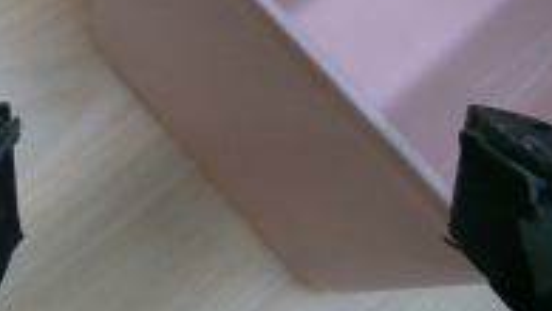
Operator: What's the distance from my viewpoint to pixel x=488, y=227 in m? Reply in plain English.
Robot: Pixel x=488, y=227 sits about 0.097 metres away.
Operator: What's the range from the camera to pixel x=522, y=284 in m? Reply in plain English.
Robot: The camera is 0.088 metres from pixel x=522, y=284.
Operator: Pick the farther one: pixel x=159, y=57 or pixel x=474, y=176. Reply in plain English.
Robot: Pixel x=159, y=57, by depth.
